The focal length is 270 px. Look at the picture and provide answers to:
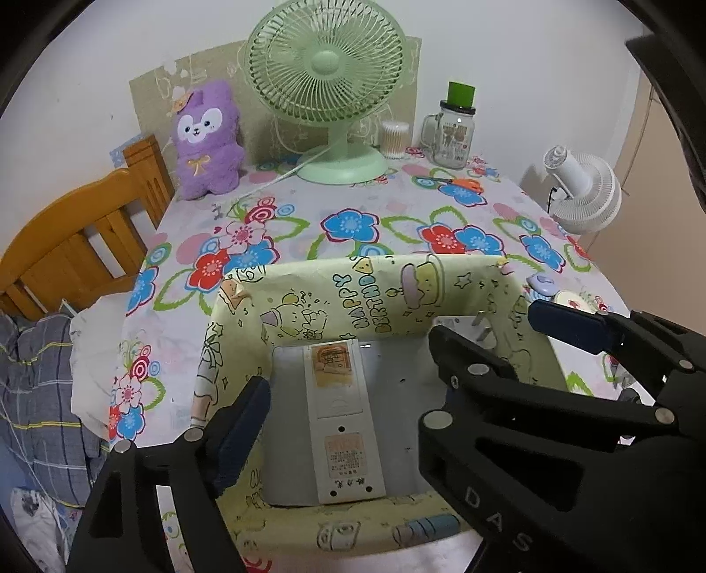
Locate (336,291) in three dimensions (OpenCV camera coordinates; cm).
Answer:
(-1.3, -1.1, 17.9)

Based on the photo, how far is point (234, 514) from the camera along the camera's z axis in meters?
0.10

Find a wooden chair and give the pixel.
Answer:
(75, 246)

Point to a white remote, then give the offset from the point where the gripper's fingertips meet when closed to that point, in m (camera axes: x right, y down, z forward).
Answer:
[339, 418], offset (-0.010, 0.041, 0.045)

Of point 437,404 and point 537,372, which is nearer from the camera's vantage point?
point 537,372

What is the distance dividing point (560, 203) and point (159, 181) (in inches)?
42.08

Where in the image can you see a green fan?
[327,67]

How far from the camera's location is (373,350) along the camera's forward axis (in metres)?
0.23

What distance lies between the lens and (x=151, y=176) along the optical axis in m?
0.39

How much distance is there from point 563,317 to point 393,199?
34.1 cm

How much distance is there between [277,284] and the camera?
170 millimetres

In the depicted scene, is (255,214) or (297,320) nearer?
(297,320)

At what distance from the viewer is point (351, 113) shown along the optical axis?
31.3 cm

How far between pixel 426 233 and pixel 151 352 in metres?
0.37

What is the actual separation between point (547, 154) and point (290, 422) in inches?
35.56

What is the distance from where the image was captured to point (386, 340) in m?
0.23

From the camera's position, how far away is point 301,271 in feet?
0.54

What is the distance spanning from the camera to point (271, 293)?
0.18 meters

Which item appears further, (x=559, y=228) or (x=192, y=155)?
(x=559, y=228)

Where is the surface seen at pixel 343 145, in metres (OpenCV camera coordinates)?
(-0.023, -0.295, 0.429)
